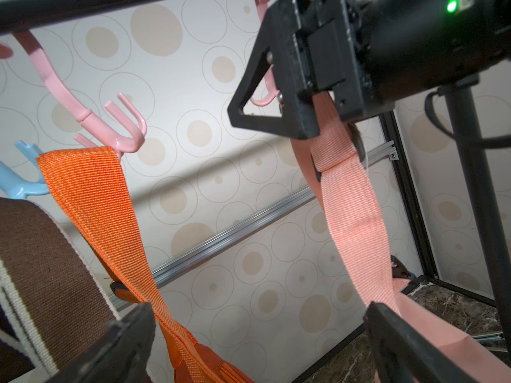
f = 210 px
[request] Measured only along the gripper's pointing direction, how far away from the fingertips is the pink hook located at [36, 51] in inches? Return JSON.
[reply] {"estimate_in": 3.9}
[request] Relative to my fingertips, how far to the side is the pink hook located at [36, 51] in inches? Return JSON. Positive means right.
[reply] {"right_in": -5.7}
